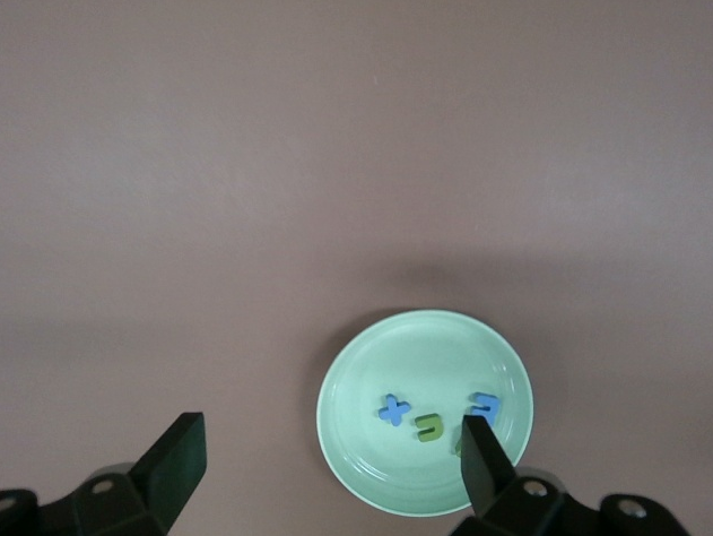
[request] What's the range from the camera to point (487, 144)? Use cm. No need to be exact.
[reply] around 40 centimeters
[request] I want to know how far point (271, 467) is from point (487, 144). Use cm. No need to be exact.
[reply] around 37 centimeters
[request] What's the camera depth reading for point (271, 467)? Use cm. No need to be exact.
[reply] around 42 centimeters
